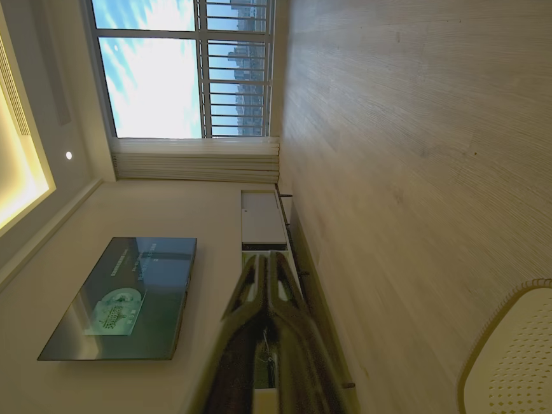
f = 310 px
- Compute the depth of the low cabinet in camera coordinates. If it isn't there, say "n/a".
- Approx. 242 centimeters.
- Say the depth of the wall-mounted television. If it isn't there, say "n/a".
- Approx. 213 centimeters.
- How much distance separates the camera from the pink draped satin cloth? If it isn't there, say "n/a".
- n/a
